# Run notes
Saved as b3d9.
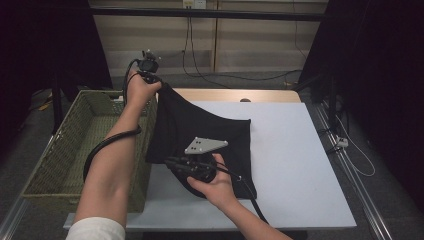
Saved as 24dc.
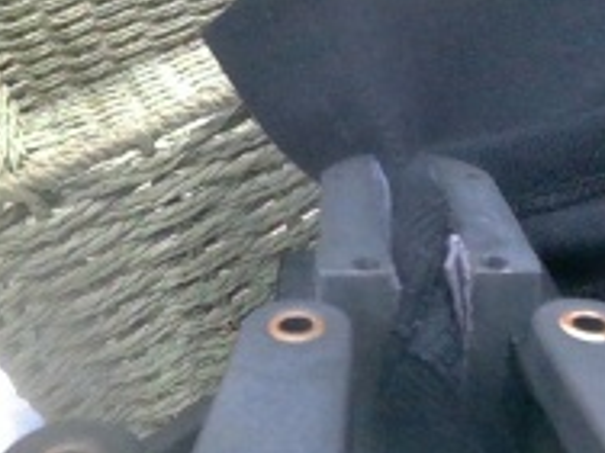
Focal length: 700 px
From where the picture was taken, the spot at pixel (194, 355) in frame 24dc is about 0.219 m away.
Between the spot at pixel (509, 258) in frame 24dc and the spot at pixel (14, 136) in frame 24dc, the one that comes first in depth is the spot at pixel (509, 258) in frame 24dc.
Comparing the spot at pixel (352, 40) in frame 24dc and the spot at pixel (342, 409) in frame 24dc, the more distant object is the spot at pixel (352, 40) in frame 24dc.
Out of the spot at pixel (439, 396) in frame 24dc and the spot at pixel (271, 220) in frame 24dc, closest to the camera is the spot at pixel (439, 396) in frame 24dc.
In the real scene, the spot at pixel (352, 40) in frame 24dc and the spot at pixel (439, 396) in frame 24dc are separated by 0.089 m, point to point.
